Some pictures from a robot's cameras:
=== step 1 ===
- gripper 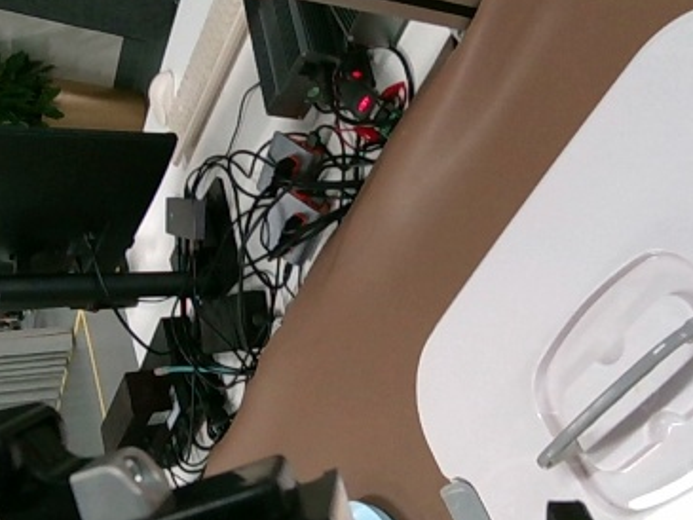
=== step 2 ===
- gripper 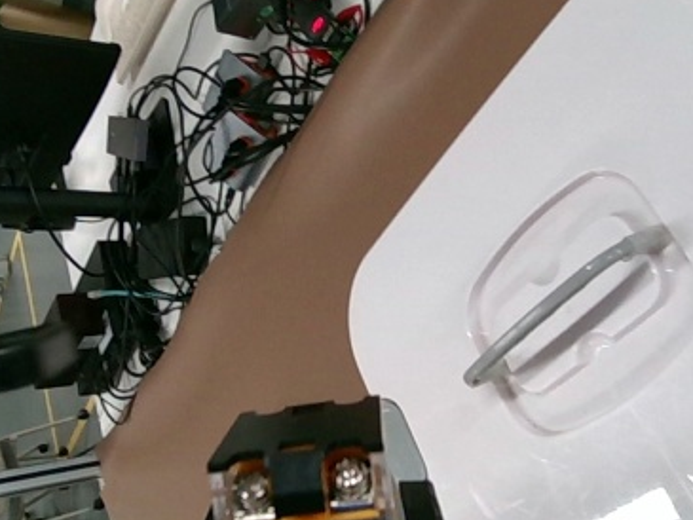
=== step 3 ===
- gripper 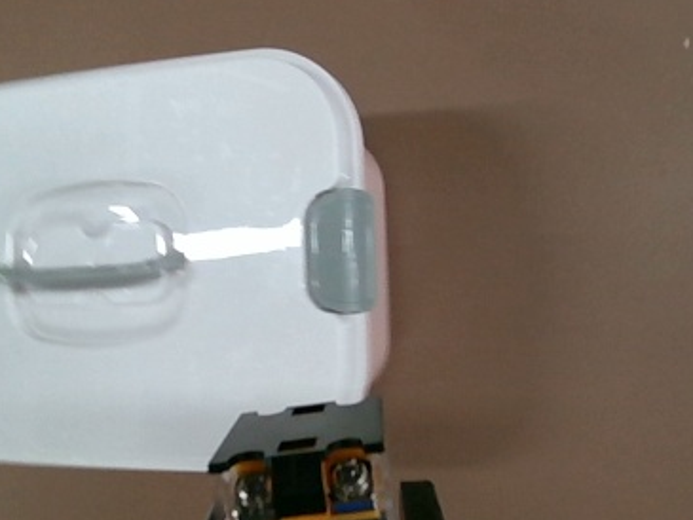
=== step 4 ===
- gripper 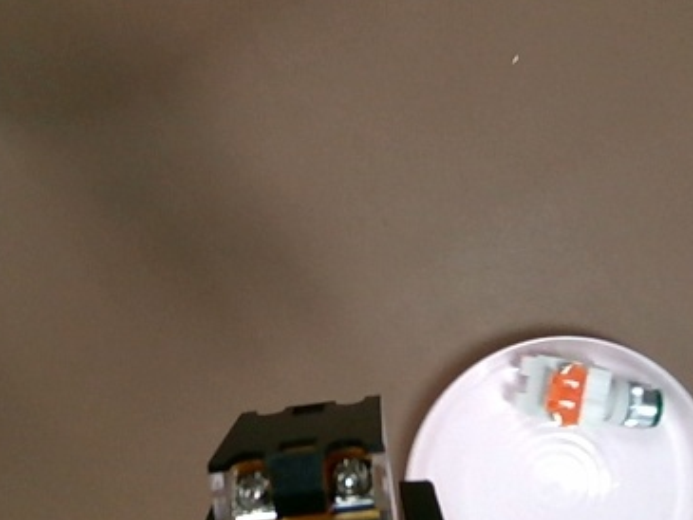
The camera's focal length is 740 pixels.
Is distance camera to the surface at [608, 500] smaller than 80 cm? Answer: Yes.
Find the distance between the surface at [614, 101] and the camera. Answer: About 43.6 cm from the camera.
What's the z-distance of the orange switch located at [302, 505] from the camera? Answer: Close to 11.8 cm.
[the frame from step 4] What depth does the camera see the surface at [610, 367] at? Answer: Maybe 42.8 cm.
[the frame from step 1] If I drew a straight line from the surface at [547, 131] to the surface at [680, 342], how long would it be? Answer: Approximately 32.2 cm.
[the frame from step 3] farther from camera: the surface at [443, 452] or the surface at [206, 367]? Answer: The surface at [443, 452], by depth.
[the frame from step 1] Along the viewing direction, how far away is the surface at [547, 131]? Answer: Looks like 58.5 cm.
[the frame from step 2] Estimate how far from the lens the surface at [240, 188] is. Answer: About 94.2 cm from the camera.
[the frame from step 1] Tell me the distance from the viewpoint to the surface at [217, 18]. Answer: Estimated at 114.3 cm.
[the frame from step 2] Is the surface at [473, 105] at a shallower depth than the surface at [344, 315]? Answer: Yes.
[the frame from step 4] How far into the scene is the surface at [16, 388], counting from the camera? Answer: That's 44.9 cm.
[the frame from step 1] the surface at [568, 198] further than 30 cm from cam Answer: Yes.
